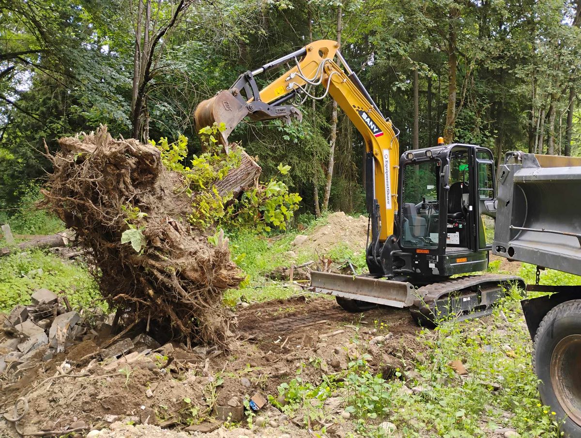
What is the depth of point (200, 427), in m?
3.734
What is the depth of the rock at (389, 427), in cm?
350.0
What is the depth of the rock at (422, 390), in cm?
411.1
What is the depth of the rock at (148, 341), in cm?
494.9
